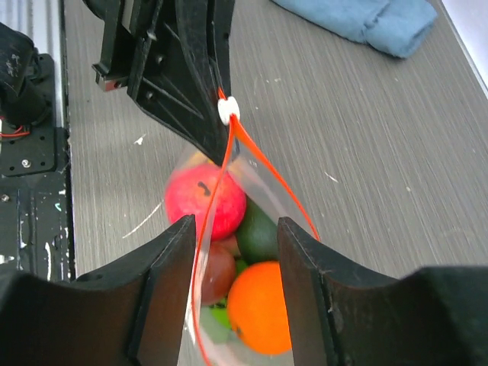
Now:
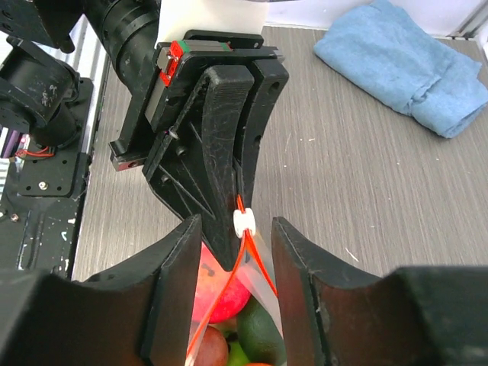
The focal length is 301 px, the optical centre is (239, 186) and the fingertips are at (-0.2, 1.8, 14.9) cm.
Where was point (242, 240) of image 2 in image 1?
[229, 127]
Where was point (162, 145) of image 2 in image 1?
[142, 54]
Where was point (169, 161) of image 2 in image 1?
[151, 74]
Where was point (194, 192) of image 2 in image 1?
[179, 97]
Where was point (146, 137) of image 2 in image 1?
[123, 62]
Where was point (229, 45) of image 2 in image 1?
out of view
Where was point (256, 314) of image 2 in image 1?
[254, 227]
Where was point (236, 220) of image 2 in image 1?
[220, 107]
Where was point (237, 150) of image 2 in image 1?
[210, 46]
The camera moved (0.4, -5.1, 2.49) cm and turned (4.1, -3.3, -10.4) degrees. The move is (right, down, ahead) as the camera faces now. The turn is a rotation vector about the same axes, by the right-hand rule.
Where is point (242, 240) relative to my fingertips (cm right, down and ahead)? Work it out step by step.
Same point in image 1: (229, 127)
Lens distortion: small
Without the rotation = (229, 127) rotated by (-4.1, 3.3, 10.4) degrees = (255, 150)
Parallax in y = 150 − 240 = -90 px
Pixels from centre = 150 − 186 = -36 px
Depth = (focal length × move down − pixels from centre × move ahead) / parallax = (301 × (-5.1) − (-36) × 2.49) / (-90) = (-1535.1 − (-89.64)) / (-90) = -1445.46 / (-90) = 16.1 cm
Right of the camera = (x − centre x) × depth / focal length = (242 − 239) × 16.1 / 301 = 0.2 cm
Down from the camera = (y − centre y) × depth / focal length = (240 − 186) × 16.1 / 301 = 2.9 cm
From the fingertips = (right, down, depth) − fingertips = (0.2, 2.9, 16.1) − (-0.2, 1.8, 14.9) = (0.4, 1.1, 1.2) cm
Between the fingers? maybe
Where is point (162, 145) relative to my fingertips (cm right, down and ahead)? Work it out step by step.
Same point in image 1: (142, 54)
Lens distortion: small
Without the rotation = (142, 54) rotated by (-4.1, 3.3, 10.4) degrees = (186, 68)
Parallax in y = 68 − 145 = -77 px
Pixels from centre = 68 − 186 = -118 px
Depth = (focal length × move down − pixels from centre × move ahead) / parallax = (301 × (-5.1) − (-118) × 2.49) / (-77) = (-1535.1 − (-293.82)) / (-77) = -1241.28 / (-77) = 16.1 cm
Right of the camera = (x − centre x) × depth / focal length = (162 − 239) × 16.1 / 301 = -4.1 cm
Down from the camera = (y − centre y) × depth / focal length = (145 − 186) × 16.1 / 301 = -2.2 cm
From the fingertips = (right, down, depth) − fingertips = (-4.1, -2.2, 16.1) − (-0.2, 1.8, 14.9) = (-3.9, -4.0, 1.2) cm
Between the fingers? no
